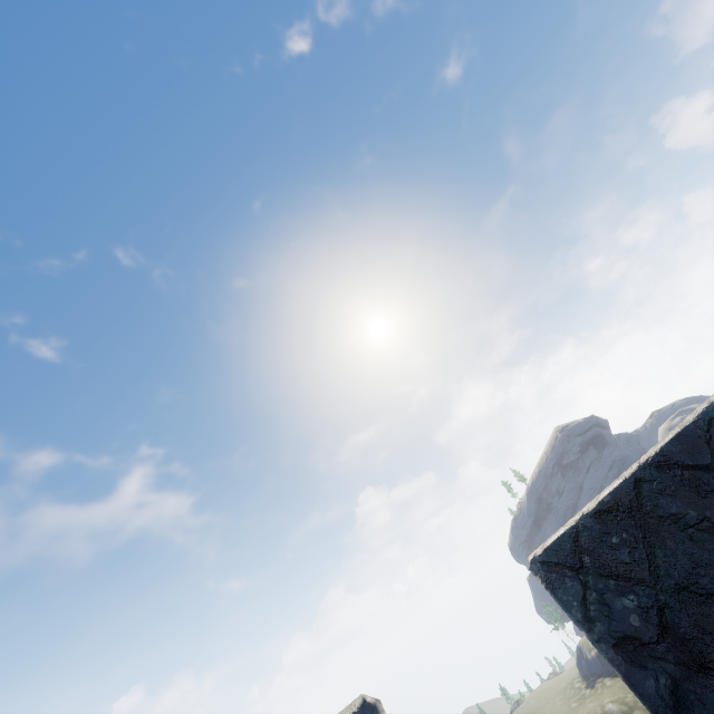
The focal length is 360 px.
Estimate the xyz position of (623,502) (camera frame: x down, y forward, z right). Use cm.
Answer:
(69, 169, 126)

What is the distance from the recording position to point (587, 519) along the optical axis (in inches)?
69.0

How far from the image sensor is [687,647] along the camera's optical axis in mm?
1453

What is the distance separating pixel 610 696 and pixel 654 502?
114 metres

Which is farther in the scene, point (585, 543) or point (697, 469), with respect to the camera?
point (585, 543)

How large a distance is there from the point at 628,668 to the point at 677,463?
2.98ft

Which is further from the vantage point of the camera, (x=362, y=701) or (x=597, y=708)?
(x=597, y=708)

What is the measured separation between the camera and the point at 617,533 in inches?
65.9

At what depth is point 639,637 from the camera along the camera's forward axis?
154 cm

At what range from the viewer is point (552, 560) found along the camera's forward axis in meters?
1.79

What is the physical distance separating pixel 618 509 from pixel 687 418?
53 cm

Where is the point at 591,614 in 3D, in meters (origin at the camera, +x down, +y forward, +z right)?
(1.19, 1.65, 1.08)

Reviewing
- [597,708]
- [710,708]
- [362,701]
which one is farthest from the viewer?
[597,708]

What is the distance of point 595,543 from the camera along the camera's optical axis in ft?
5.61

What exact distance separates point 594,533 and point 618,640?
43cm

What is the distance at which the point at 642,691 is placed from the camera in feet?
4.90

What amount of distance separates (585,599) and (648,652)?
257mm

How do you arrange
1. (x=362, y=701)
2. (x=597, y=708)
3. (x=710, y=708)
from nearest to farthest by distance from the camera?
(x=362, y=701)
(x=710, y=708)
(x=597, y=708)

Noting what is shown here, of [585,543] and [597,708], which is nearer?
[585,543]

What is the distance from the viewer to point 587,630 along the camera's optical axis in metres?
1.65

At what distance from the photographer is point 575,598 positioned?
1698 millimetres

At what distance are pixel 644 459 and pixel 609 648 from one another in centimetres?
85

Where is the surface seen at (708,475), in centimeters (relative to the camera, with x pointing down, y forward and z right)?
(52, 155, 153)
